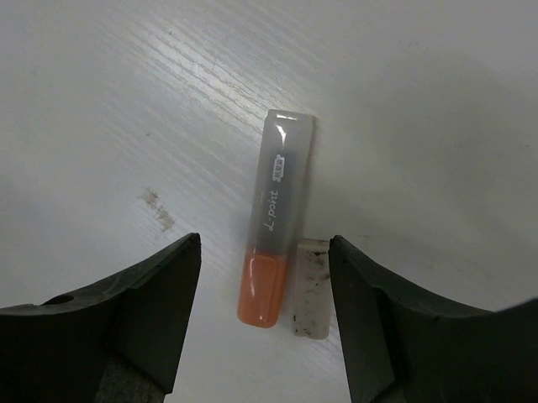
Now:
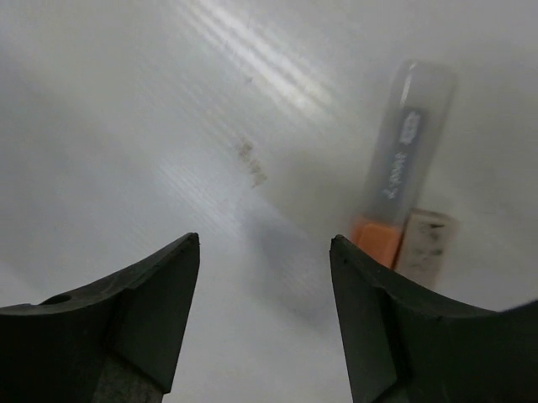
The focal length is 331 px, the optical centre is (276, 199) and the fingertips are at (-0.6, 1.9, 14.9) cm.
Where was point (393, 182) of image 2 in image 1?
[271, 216]
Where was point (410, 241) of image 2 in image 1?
[301, 269]
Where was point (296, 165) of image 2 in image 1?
[196, 208]
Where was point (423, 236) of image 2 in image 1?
[311, 263]
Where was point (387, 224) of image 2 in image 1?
[273, 255]
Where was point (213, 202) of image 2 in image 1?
[131, 247]
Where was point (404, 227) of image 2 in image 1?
[289, 257]
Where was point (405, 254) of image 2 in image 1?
[298, 282]
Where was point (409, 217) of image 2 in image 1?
[295, 247]
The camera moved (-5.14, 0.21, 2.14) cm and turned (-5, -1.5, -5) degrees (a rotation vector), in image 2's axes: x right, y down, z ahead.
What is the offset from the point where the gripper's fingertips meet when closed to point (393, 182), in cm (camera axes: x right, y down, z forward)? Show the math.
Same point in image 1: (271, 216)
Lens distortion: small
Without the rotation = (271, 216) rotated by (5, 1.5, 5) degrees = (279, 187)
Disparity in x = 279 - 393 = -114 px
Pixels from centre = 279 - 276 = 3 px
Depth = (focal length * move right - pixels from centre * move ahead) / disparity = (331 * (-5.14) - 3 * 2.14) / (-114) = (-1701.34 - 6.42) / (-114) = -1707.76 / (-114) = 15.0 cm
Right of the camera = (x - centre x) * depth / focal length = (393 - 276) * 15.0 / 331 = 5.3 cm
Down from the camera = (y - centre y) * depth / focal length = (182 - 199) * 15.0 / 331 = -0.8 cm
From the fingertips = (right, down, depth) - fingertips = (5.3, -0.8, 15.0) - (-0.6, 1.9, 14.9) = (5.9, -2.7, 0.1) cm
If I closed now, would that point be between the fingertips? no
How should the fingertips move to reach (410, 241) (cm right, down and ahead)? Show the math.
Same point in image 1: (301, 269)
Lens distortion: small
Without the rotation = (301, 269) rotated by (5, 1.5, 5) degrees = (304, 242)
Disparity in x = 304 - 410 = -106 px
Pixels from centre = 304 - 276 = 28 px
Depth = (focal length * move right - pixels from centre * move ahead) / disparity = (331 * (-5.14) - 28 * 2.14) / (-106) = (-1701.34 - 59.92) / (-106) = -1761.26 / (-106) = 16.6 cm
Right of the camera = (x - centre x) * depth / focal length = (410 - 276) * 16.6 / 331 = 6.7 cm
Down from the camera = (y - centre y) * depth / focal length = (241 - 199) * 16.6 / 331 = 2.1 cm
From the fingertips = (right, down, depth) - fingertips = (6.7, 2.1, 16.6) - (-0.6, 1.9, 14.9) = (7.3, 0.2, 1.7) cm
If I closed now, would that point be between the fingertips? no
